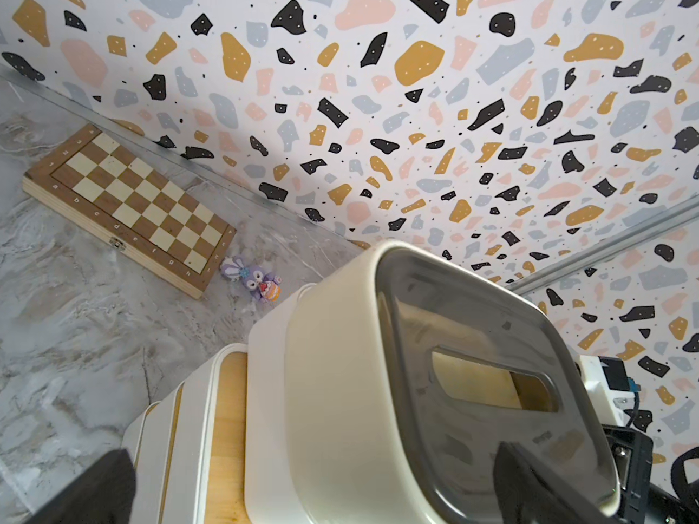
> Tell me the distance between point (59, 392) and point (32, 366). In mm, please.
37 millimeters
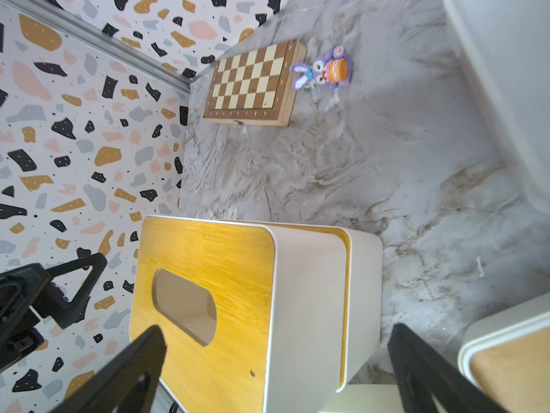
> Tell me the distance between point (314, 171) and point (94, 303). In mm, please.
597 millimeters
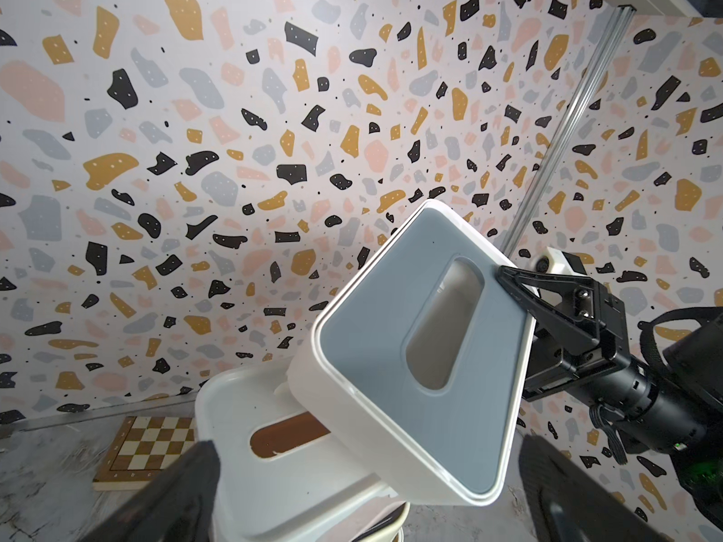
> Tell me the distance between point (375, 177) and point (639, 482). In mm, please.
884 millimeters
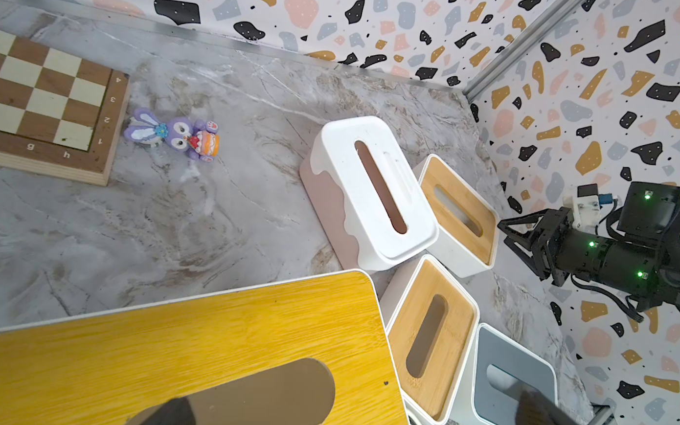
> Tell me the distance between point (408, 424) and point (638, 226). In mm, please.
358 millimeters
